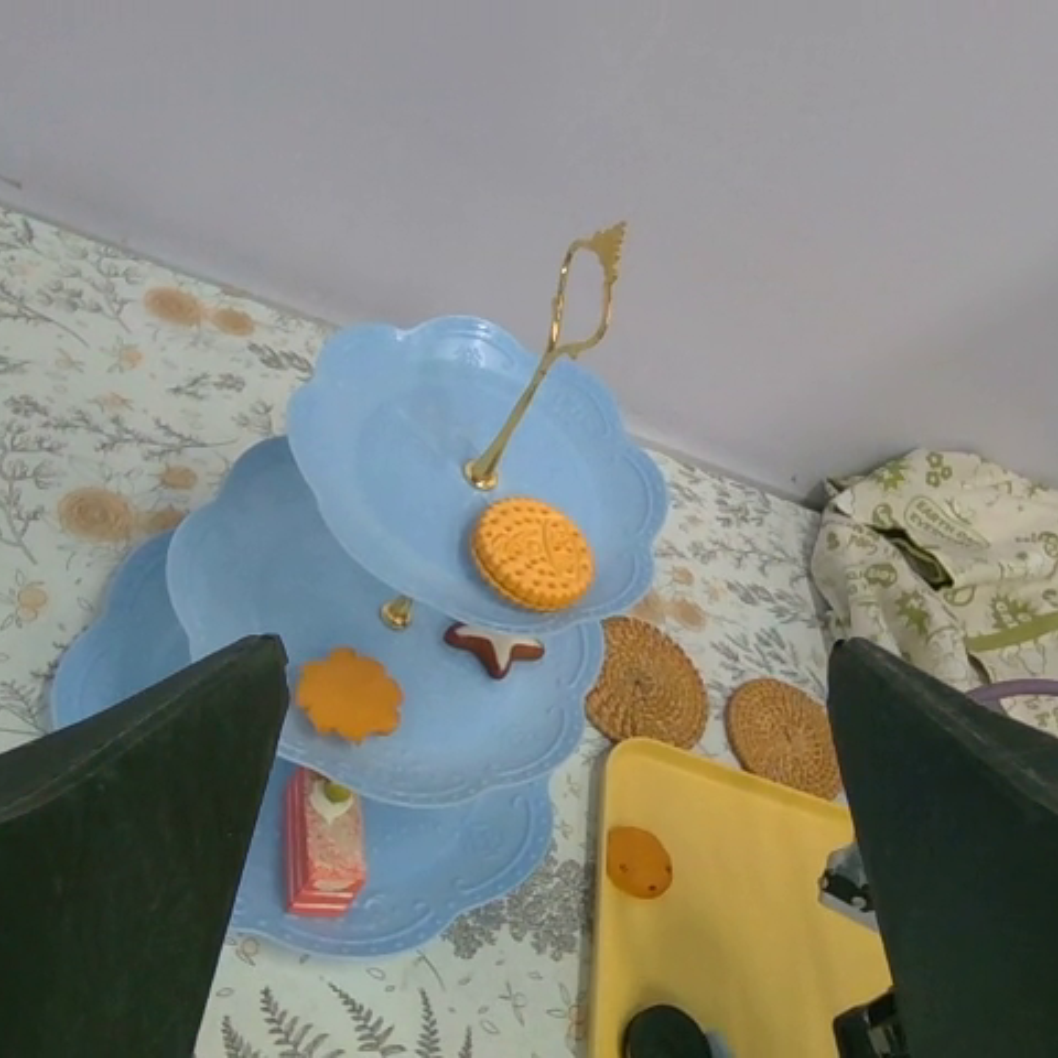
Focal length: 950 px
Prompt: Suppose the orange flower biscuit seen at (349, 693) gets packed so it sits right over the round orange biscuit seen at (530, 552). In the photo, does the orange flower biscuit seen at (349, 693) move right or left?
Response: right

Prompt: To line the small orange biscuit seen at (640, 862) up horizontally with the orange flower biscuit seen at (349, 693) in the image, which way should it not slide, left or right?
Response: right

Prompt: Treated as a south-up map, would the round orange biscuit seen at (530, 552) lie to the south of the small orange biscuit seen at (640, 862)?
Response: yes

